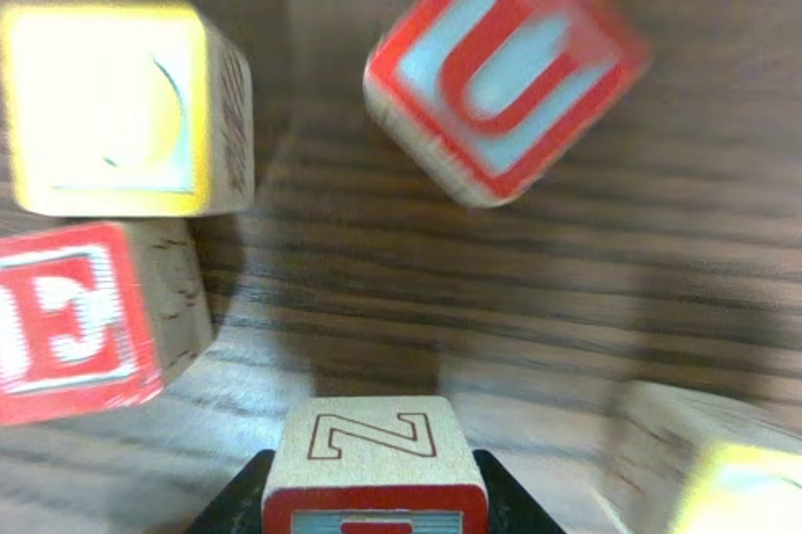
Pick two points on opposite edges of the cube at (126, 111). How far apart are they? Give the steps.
Real size: about 3.8 cm
Edges: (7, 111), (250, 111)
Size in pixels = 250 - 7 = 243 px
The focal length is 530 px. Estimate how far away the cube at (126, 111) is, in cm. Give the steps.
Distance from the camera = focal length * real size / size in pixels = 530 * 3.8 / 243 = 8.3 cm
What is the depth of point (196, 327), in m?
0.106
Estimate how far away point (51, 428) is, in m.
0.121
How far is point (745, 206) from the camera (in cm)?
10.9
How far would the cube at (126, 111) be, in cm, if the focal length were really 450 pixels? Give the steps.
Distance from the camera = focal length * real size / size in pixels = 450 * 3.8 / 243 = 7.0 cm
